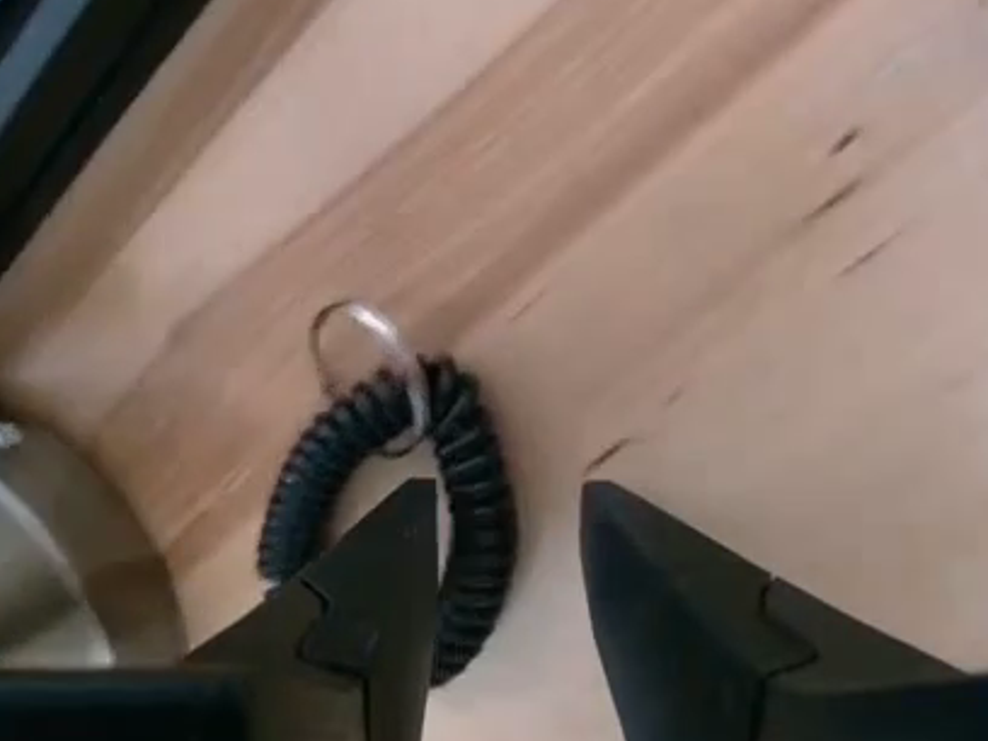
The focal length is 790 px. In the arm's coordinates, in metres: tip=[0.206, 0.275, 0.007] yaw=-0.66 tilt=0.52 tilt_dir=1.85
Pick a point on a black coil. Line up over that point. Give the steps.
Black coil: pixel (490, 461)
Where the gripper would land: (520, 518)
Error right in the picture ~ -0.004 m
Error up in the picture ~ 0.008 m
Picture right, in the arm's axes = (cos(yaw), sin(yaw)) = (cos(-0.66), sin(-0.66)) = (0.790, -0.613)
Picture up, in the arm's axes = (-sin(yaw), cos(yaw)) = (0.613, 0.790)
Move = error right * picture right + error up * picture up = -0.004 * (0.790, -0.613) + 0.008 * (0.613, 0.790) = (0.002, 0.009) m
Target = tip + move = (0.206, 0.275) + (0.002, 0.009) = (0.208, 0.284) m
Distance to move = sqrt(0.002**2 + 0.009**2) = 0.009 m
Lined up already (within 0.02 m)? 0.009 < 0.02, so yes
